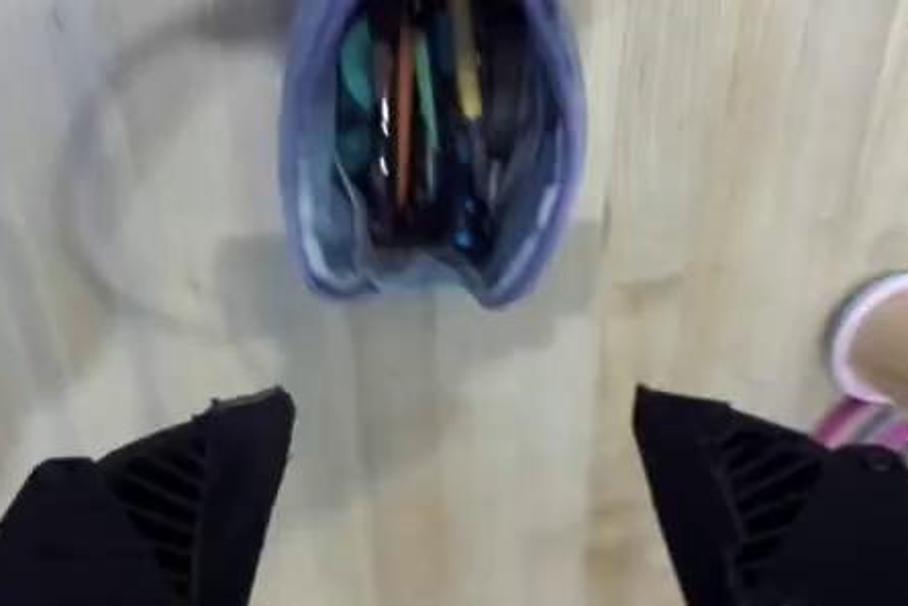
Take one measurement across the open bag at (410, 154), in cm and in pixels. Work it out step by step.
True size ≈ 10.6 cm
Opposite edges: (278, 154), (582, 154)
Size in pixels = 582 - 278 = 304 px
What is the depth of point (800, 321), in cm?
43.2
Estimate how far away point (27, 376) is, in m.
0.375
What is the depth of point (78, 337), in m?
0.370
